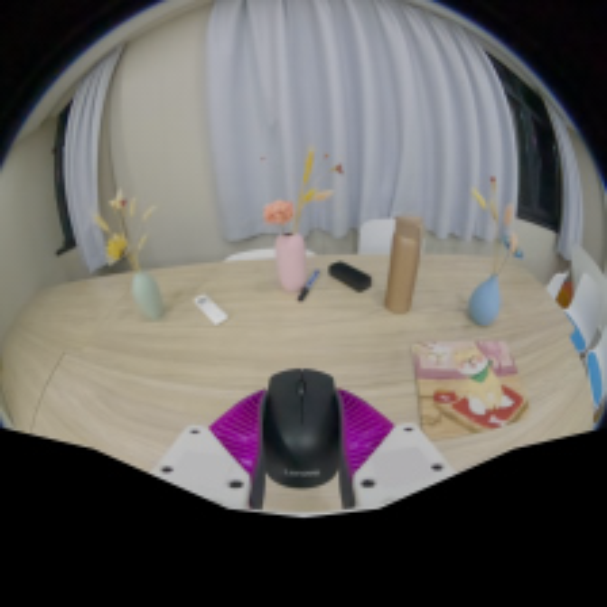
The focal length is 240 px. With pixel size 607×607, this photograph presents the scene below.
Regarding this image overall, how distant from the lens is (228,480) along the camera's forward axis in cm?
6.2

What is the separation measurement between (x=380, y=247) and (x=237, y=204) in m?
0.708

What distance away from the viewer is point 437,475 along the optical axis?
5.6cm

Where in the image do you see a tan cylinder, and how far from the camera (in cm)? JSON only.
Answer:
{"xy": [405, 264], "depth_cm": 44.1}

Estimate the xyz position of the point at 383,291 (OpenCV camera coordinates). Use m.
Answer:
(0.203, -0.029, 0.584)

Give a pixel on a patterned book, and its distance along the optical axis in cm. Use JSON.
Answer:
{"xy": [467, 378], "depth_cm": 34.0}

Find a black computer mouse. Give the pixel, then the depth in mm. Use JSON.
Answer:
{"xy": [302, 426], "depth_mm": 106}

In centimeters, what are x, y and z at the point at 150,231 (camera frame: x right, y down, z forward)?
(-88.1, -40.7, 110.7)

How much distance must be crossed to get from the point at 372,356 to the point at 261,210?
0.900 meters

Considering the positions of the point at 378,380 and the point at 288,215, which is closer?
the point at 378,380

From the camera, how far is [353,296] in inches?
22.51

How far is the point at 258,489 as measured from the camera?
6.9 centimetres

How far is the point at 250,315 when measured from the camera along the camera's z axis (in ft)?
1.754

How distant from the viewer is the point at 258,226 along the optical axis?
1109 mm

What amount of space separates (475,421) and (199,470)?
1.307ft

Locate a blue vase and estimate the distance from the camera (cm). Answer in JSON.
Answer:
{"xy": [144, 291], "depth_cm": 47.6}

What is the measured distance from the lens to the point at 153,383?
0.374 metres

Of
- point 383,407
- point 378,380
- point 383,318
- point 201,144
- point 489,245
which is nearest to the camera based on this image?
point 383,407

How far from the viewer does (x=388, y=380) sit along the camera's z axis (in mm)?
369

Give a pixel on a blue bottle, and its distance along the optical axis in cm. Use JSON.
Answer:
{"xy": [486, 299], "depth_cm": 40.3}

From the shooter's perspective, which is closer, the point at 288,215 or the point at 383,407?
the point at 383,407

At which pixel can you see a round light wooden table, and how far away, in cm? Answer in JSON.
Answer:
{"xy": [218, 367], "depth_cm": 41.4}

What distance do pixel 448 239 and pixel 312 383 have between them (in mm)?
1354
